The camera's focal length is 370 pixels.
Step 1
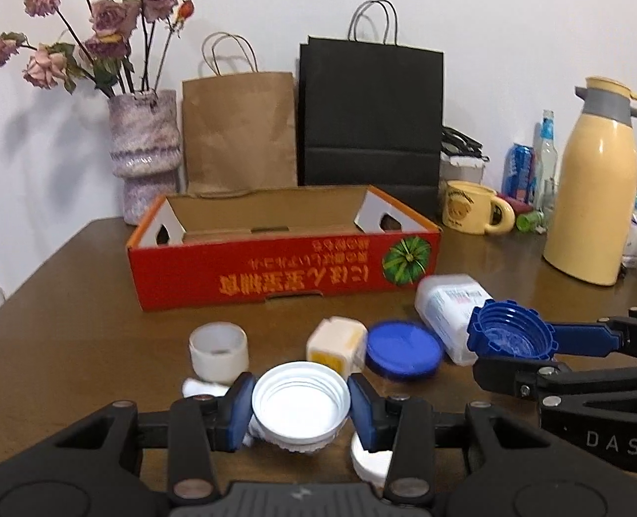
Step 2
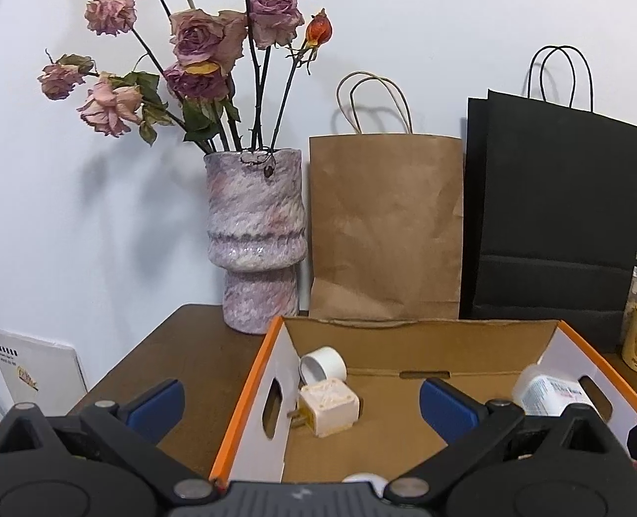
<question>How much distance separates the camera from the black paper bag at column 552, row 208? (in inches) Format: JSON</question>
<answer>{"answer_in": 15.3}</answer>
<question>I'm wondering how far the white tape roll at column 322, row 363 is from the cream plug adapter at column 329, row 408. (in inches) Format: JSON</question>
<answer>{"answer_in": 2.2}</answer>
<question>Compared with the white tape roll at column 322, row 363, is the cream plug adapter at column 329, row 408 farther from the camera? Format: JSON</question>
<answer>{"answer": false}</answer>
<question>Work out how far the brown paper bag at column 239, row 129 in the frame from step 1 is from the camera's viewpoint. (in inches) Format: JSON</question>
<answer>{"answer_in": 24.5}</answer>
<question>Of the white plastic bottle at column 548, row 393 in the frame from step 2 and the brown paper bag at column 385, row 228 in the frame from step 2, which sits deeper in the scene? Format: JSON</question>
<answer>{"answer": "brown paper bag"}</answer>
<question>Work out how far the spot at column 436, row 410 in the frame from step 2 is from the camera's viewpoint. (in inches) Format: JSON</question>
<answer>{"answer_in": 4.8}</answer>
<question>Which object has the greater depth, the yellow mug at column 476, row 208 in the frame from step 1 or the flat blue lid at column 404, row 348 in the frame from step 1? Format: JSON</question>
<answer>{"answer": "yellow mug"}</answer>
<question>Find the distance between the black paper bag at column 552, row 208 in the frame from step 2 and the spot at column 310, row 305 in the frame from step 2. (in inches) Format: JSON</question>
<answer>{"answer_in": 13.9}</answer>
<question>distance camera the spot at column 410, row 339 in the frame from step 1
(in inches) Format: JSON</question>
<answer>{"answer_in": 11.7}</answer>
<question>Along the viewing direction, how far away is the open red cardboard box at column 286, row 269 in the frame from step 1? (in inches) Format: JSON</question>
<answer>{"answer_in": 14.4}</answer>
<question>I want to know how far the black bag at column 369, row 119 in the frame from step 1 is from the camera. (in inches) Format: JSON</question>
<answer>{"answer_in": 24.0}</answer>
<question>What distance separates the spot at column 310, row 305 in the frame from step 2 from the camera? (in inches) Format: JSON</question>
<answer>{"answer_in": 20.3}</answer>
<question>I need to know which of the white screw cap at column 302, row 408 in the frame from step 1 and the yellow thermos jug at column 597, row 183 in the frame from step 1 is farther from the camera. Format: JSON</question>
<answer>{"answer": "yellow thermos jug"}</answer>
